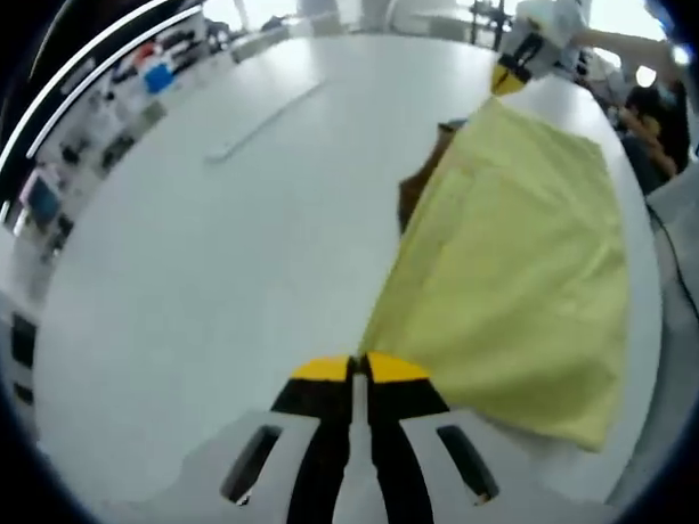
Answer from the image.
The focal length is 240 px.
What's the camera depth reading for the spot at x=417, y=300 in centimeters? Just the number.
14.0

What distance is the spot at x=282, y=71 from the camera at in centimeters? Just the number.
42.2

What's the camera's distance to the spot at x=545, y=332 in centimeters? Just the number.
11.0

